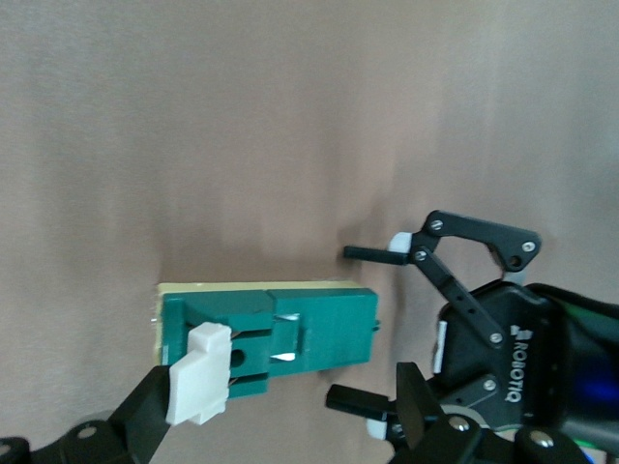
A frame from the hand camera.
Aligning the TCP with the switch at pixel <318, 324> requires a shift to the right.
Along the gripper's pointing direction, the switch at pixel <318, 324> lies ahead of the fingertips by 4 centimetres.
